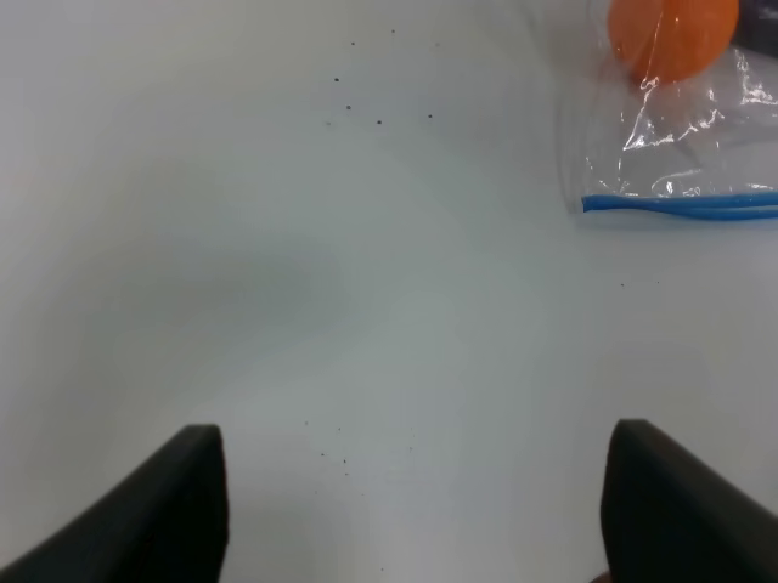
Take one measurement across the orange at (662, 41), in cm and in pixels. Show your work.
Real span ~ 7.8 cm
Opposite edges: (610, 41), (729, 41)
Span in pixels = 729 - 610 = 119 px
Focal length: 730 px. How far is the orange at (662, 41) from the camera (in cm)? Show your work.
Distance = focal length * real span / span in pixels = 730 * 7.8 / 119 = 47.8 cm
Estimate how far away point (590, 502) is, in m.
0.32
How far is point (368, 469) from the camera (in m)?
0.33
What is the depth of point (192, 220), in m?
0.41
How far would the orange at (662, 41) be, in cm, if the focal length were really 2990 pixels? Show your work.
Distance = focal length * real span / span in pixels = 2990 * 7.8 / 119 = 196.0 cm
